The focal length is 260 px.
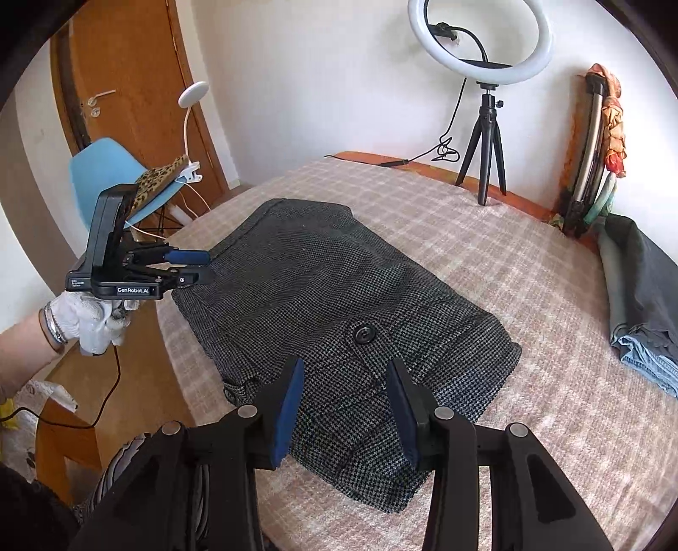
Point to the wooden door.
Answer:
[140,76]

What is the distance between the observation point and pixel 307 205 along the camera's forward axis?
39.9cm

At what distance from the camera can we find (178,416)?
0.712 feet

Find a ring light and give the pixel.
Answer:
(481, 40)

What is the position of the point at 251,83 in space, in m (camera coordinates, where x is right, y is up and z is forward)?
(-0.408, 0.942, 0.842)

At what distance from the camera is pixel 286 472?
175 mm

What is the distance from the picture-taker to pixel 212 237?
45.0cm

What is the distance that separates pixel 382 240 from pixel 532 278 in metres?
0.205

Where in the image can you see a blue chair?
(110, 178)

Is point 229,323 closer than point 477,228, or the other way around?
point 229,323

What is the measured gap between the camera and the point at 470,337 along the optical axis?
186 mm

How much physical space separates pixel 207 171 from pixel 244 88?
735 mm

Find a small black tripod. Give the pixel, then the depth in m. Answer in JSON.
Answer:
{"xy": [485, 148], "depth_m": 0.347}

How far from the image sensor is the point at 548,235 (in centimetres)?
31.9

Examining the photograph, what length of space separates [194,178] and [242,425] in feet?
3.137

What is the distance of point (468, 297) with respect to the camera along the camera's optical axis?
267 millimetres

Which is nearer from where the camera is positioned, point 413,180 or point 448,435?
point 448,435

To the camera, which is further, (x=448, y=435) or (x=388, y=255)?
(x=388, y=255)

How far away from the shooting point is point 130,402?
0.231 metres

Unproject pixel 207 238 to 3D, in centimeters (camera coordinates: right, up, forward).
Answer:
(-26.3, 10.5, 45.5)

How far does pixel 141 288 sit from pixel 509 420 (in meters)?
0.356
